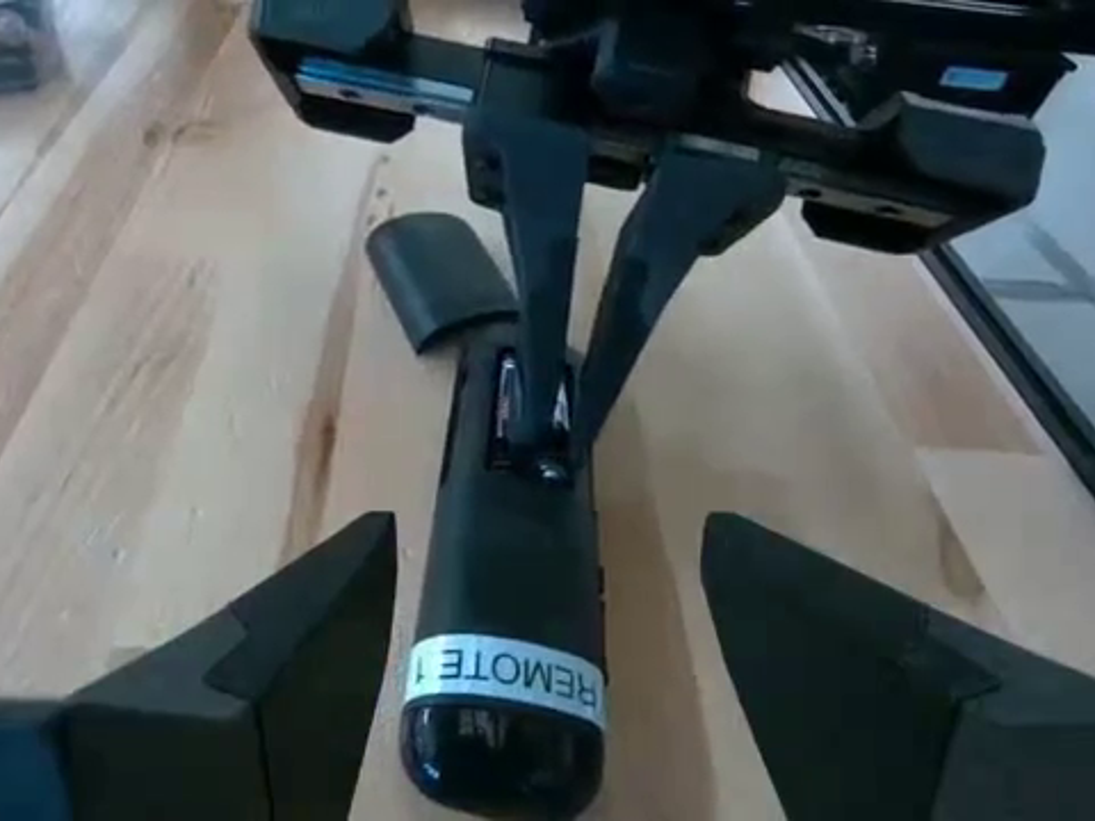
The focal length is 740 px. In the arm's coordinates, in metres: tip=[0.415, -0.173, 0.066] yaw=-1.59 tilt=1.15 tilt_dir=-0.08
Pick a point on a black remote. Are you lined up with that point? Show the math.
Black remote: at (509, 580)
Spot straight below the gripper: (510, 667)
Offset right in the image ≈ 0.001 m
Offset up in the image ≈ 0.020 m
Image right, in the arm's axes = (cos(yaw), sin(yaw)) = (cos(-1.59), sin(-1.59)) = (-0.019, -1.000)
Image up, in the arm's axes = (-sin(yaw), cos(yaw)) = (1.000, -0.019)
Move = offset right × image right + offset up × image up = 0.001 × (-0.019, -1.000) + 0.020 × (1.000, -0.019) = (0.020, -0.001) m
New position = tip + move = (0.415, -0.173) + (0.020, -0.001) = (0.435, -0.174) m
Length of the move = √(0.020² + (-0.001)²) = 0.02002 m
Lined up (within 0.02 m)? 0.02002 ≥ 0.02, so no
